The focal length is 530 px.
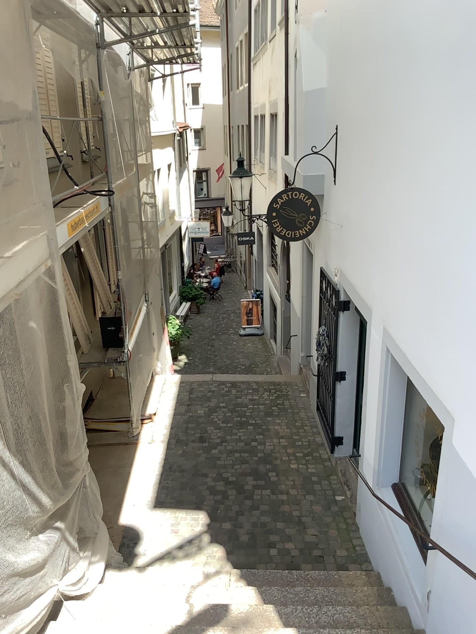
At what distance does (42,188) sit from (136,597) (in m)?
2.95

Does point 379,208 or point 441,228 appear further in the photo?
point 379,208

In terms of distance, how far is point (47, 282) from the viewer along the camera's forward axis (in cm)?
338

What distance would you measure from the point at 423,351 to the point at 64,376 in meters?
2.44

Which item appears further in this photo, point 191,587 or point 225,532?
point 225,532

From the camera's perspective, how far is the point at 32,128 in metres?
2.99

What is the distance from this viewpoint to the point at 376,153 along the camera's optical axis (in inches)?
154

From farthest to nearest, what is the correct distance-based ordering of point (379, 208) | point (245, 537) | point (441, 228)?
point (245, 537)
point (379, 208)
point (441, 228)

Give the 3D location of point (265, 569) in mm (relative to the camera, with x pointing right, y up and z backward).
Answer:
(218, -2117, -4395)

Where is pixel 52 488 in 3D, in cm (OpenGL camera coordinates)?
(-119, -110, -336)

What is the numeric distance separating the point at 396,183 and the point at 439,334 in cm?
114

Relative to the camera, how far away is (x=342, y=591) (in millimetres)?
3963

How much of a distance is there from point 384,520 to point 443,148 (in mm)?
2933

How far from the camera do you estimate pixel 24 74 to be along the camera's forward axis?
2848mm

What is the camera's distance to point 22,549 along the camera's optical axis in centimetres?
280

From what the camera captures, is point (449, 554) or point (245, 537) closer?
point (449, 554)

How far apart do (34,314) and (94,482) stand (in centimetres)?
206

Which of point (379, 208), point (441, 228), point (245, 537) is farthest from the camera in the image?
point (245, 537)

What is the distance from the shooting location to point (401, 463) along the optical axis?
4258 millimetres

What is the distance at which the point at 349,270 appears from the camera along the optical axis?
16.4 feet

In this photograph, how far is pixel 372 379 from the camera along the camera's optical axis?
4.57m

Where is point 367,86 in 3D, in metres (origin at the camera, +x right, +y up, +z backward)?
(1.00, 1.79, -4.14)

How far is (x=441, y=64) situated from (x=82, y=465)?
381cm
